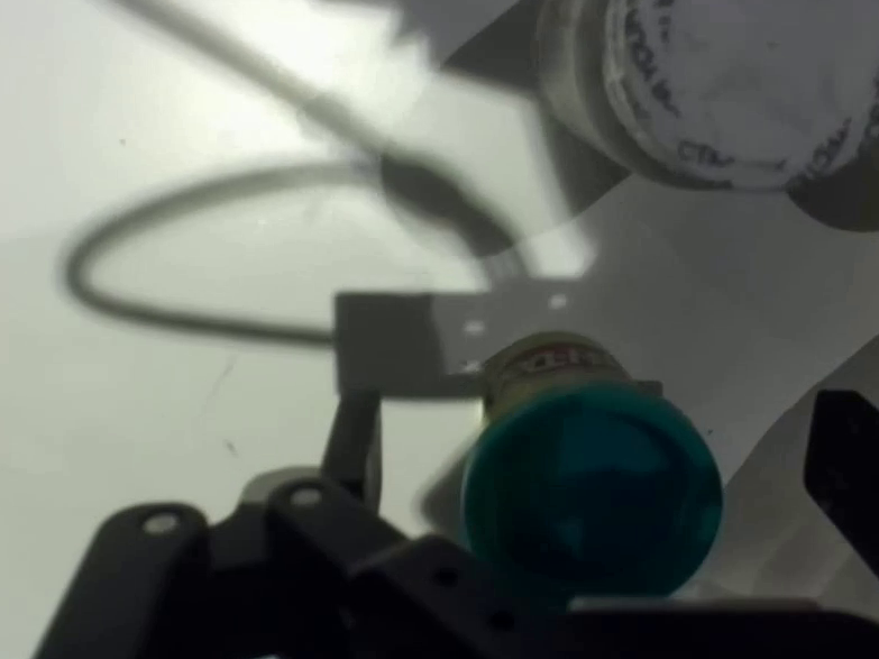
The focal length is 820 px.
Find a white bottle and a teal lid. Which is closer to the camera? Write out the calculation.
White bottle: at (767, 42), depth ≈ 10.8 cm
Teal lid: at (591, 487), depth ≈ 16.3 cm
Comparison: 10.8 < 16.3
Closer to the camera: white bottle
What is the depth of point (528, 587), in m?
0.17
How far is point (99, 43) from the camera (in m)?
0.19
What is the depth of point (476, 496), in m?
0.16
